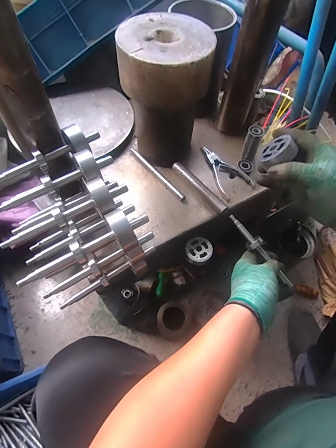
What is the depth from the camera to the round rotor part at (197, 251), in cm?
50.1
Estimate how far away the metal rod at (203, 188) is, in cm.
50.7
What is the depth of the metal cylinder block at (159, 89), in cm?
46.9
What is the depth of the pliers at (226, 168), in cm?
53.8
